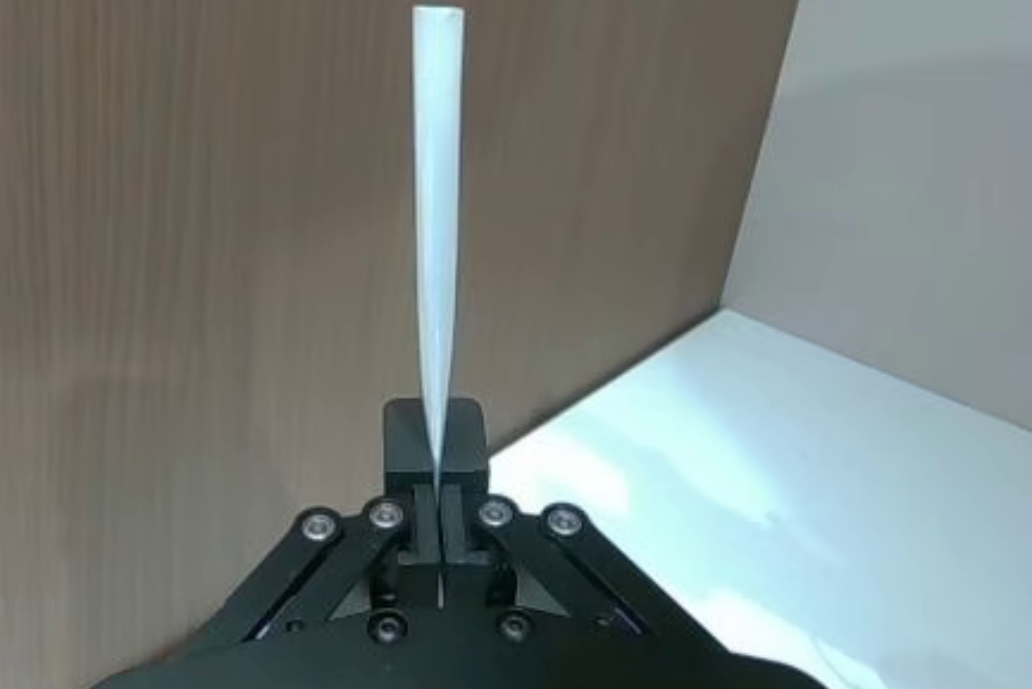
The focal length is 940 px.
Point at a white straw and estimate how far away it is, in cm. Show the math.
Position in the image: (437, 25)
Opposite edges: (438, 8), (438, 468)
Apparent span = 468 - 8 = 460 px
Real span ~ 7.8 cm
Distance from the camera = focal length * real span / apparent span = 940 * 7.8 / 460 = 15.9 cm
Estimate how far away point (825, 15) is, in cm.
73.1
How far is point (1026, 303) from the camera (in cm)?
69.4
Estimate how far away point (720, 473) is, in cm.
61.1
